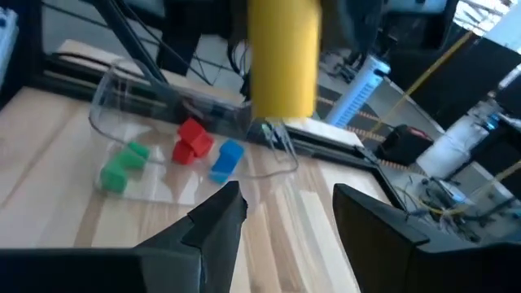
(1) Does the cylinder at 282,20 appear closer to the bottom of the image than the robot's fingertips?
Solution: no
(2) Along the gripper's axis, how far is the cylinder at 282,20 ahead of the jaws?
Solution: 14 mm
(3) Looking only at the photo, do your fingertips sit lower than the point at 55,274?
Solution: no
